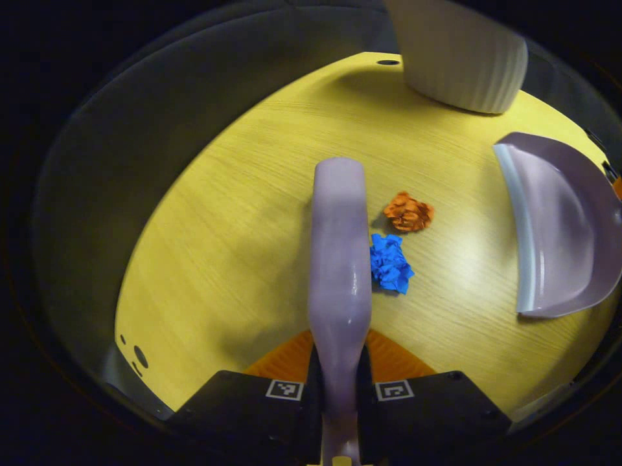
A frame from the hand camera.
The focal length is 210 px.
Along the camera's viewing axis, the spot at pixel (258,284) is 168 mm out.
Seen from the camera, the spot at pixel (471,372) lies at a depth of 88 mm.
The camera depth at the spot at pixel (424,256) is 138 mm.
